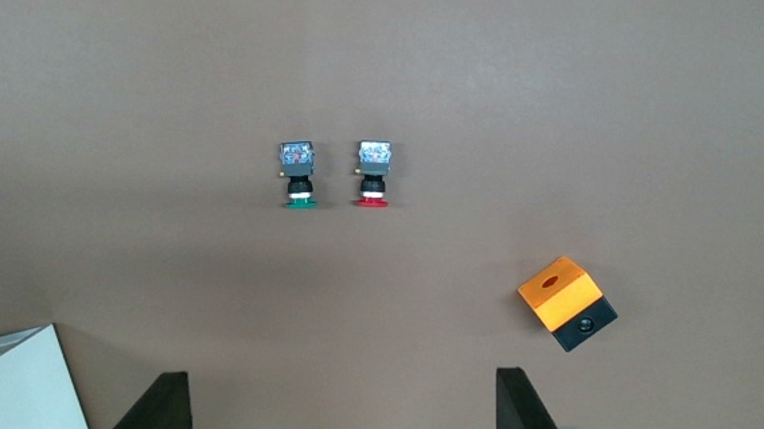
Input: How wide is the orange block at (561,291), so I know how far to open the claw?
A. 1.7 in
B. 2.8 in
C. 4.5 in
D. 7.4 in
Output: B. 2.8 in
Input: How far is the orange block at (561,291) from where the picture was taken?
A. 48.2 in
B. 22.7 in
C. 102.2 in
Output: B. 22.7 in
